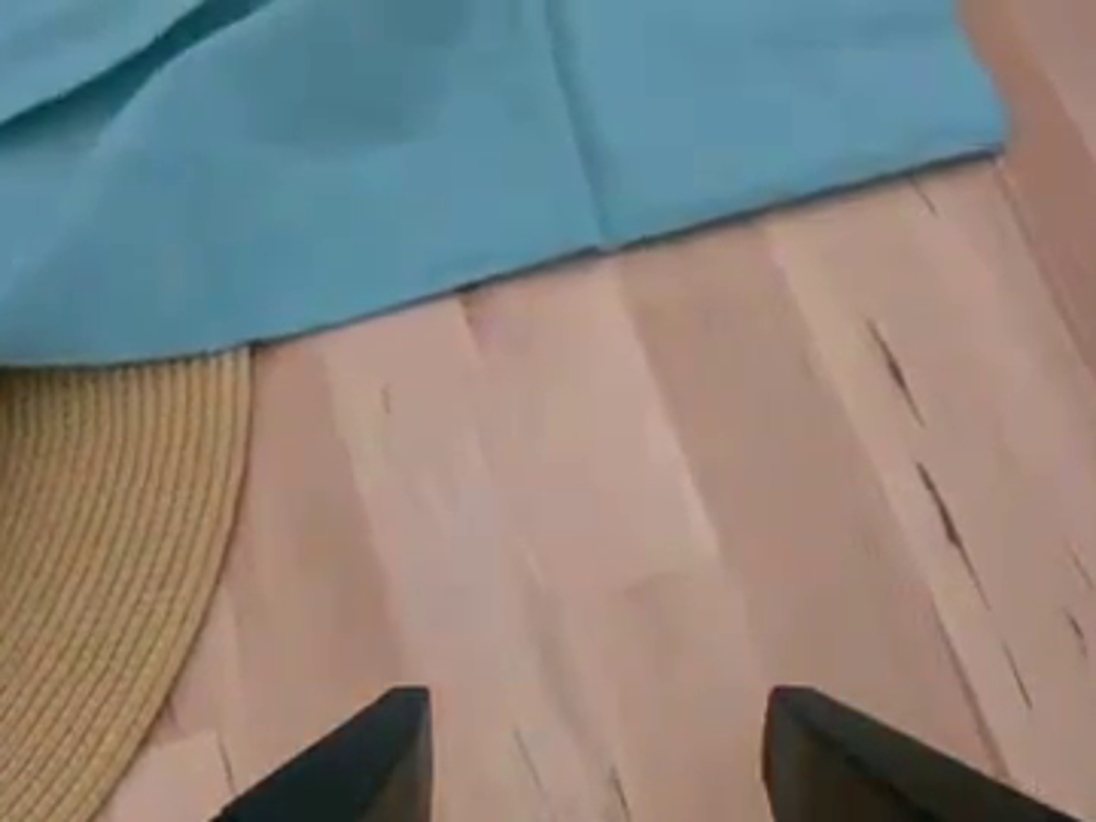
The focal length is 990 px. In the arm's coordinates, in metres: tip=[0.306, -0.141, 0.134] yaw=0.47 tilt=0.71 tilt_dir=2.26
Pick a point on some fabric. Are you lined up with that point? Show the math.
Fabric: pixel (16, 181)
Going straight down, the gripper lands at: (655, 815)
Error right in the image ≈ -0.188 m
Error up in the image ≈ 0.192 m
Image right, in the arm's axes = (cos(yaw), sin(yaw)) = (cos(0.47), sin(0.47)) = (0.892, 0.453)
Image up, in the arm's axes = (-sin(yaw), cos(yaw)) = (-0.453, 0.892)
Move = error right × image right + error up × image up = -0.188 × (0.892, 0.453) + 0.192 × (-0.453, 0.892) = (-0.255, 0.086) m
Target = tip + move = (0.306, -0.141) + (-0.255, 0.086) = (0.051, -0.055) m
Length of the move = √((-0.255)² + 0.086²) = 0.269 m
Lined up (within 0.02 m)? 0.269 ≥ 0.02, so no
